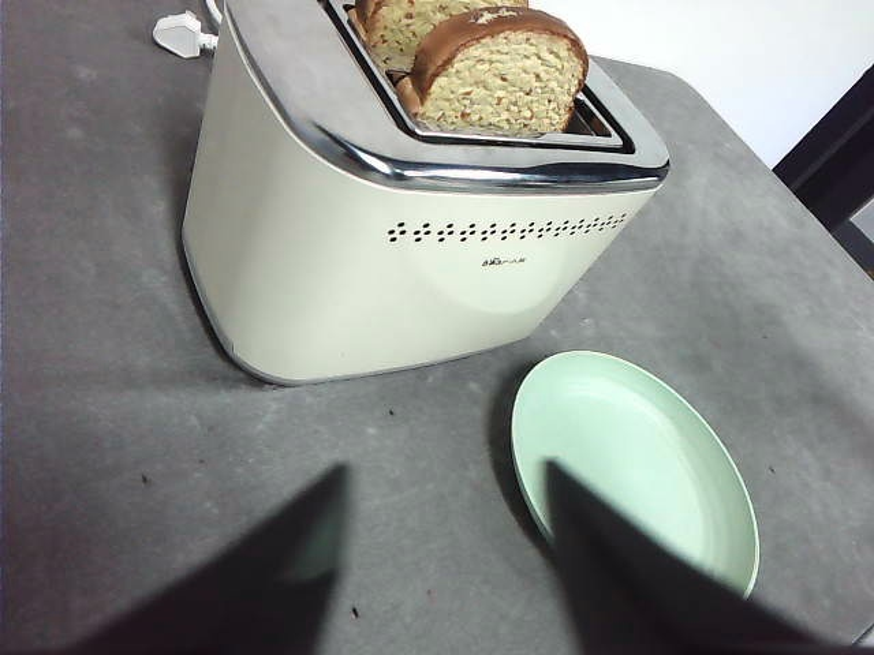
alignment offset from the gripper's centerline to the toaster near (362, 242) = left 1.5 inches and up 0.4 inches
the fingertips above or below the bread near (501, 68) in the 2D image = below
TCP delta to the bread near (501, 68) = right 1.0 inches, up 3.3 inches and forward 8.5 inches
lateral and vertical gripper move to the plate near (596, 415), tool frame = right 4.5 inches and down 6.3 inches
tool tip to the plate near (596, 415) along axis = 12.6 inches
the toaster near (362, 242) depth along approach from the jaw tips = 6.6 inches
